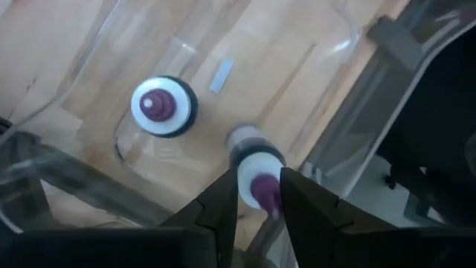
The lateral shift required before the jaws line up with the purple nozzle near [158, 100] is 48 mm to the left.
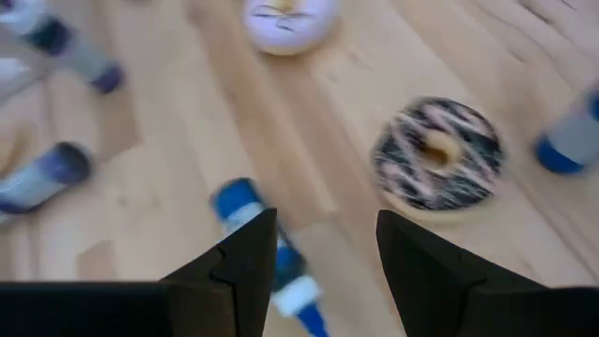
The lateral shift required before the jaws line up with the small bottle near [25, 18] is 230 mm to the left.
